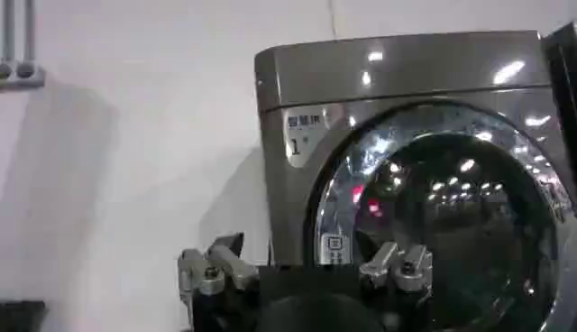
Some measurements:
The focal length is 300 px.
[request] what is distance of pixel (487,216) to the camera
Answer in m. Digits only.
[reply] 0.661
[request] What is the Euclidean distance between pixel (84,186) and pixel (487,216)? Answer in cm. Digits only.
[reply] 154.0
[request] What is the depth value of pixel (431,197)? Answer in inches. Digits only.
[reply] 26.0
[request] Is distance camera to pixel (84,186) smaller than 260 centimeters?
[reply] Yes
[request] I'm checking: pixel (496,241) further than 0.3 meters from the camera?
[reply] Yes
